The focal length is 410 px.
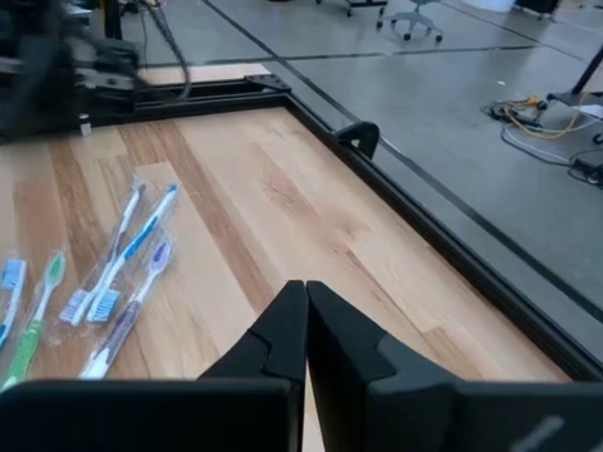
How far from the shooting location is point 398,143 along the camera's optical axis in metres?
2.558

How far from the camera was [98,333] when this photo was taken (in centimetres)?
30.6

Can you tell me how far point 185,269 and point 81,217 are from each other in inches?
5.04

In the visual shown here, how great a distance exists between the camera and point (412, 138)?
8.689ft

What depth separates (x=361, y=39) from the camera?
4.105m

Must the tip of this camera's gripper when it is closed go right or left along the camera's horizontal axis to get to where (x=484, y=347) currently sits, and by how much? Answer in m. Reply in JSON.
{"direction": "right", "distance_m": 0.162}

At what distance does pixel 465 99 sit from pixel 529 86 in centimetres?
89.8

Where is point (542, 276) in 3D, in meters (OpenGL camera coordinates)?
(1.036, -0.221, -1.849)

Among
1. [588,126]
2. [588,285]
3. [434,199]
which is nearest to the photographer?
[588,285]

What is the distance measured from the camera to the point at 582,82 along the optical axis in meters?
3.375

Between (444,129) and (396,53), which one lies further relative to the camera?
(396,53)

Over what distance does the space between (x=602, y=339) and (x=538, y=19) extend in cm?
549.1

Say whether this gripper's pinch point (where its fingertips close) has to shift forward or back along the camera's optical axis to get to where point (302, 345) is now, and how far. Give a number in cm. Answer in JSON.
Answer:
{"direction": "back", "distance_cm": 4.0}

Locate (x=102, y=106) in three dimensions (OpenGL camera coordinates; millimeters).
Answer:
(-154, 93, -303)

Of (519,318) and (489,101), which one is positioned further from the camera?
(489,101)

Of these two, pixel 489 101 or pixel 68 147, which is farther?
pixel 489 101

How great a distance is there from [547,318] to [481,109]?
315.4 cm

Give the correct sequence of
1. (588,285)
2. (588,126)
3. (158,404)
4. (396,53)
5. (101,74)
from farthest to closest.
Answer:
(396,53) → (588,126) → (588,285) → (101,74) → (158,404)

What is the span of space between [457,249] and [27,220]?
446mm

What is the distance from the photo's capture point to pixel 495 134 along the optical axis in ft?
9.491

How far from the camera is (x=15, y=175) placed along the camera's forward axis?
1.408 ft

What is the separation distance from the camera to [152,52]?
3.103 meters

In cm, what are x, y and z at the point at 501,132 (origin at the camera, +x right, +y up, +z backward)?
(138.0, 64.8, -294.4)

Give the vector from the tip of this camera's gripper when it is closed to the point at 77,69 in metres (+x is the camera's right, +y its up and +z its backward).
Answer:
(-0.159, 0.129, -0.164)

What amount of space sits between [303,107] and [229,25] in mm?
3685

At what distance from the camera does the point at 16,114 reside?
0.233 metres

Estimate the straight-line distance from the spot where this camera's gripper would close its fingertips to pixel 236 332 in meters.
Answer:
0.246
